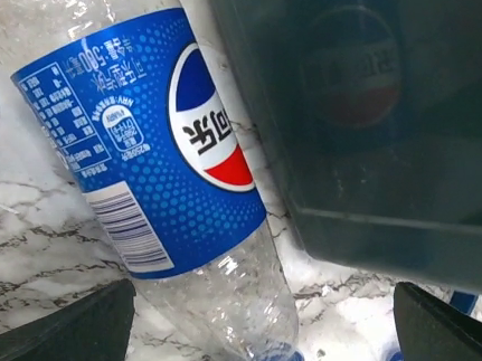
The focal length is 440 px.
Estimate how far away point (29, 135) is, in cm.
15.8
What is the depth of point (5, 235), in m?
0.15
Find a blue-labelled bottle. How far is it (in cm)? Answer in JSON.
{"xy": [95, 38], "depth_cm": 12.1}
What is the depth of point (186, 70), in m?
0.14
